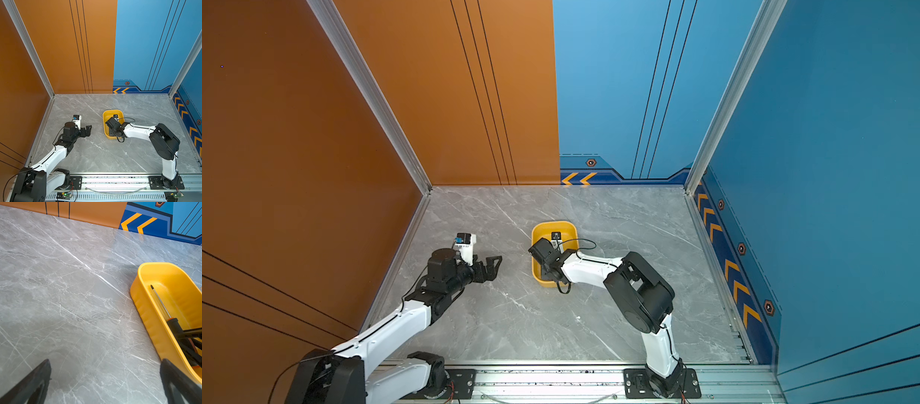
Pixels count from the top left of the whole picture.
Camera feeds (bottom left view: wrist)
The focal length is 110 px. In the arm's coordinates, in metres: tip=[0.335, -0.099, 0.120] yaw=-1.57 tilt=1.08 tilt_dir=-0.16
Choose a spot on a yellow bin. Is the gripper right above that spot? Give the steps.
Yellow bin: at (146, 310)
Where the gripper would land: (86, 375)
Offset right in the picture ≈ 0.110 m
Offset up in the picture ≈ 0.109 m
Picture right, in the arm's axes = (cos(yaw), sin(yaw)) = (cos(-1.57), sin(-1.57)) = (0.001, -1.000)
Picture up, in the arm's axes = (-sin(yaw), cos(yaw)) = (1.000, 0.001)
Move = offset right × picture right + offset up × picture up = 0.110 × (0.001, -1.000) + 0.109 × (1.000, 0.001) = (0.109, -0.110) m
Goal = tip + move = (0.335, -0.099) + (0.109, -0.110) = (0.444, -0.209) m
Distance to move = √(0.109² + (-0.110)²) = 0.155 m
Lined up (within 0.02 m)? 0.155 ≥ 0.02, so no
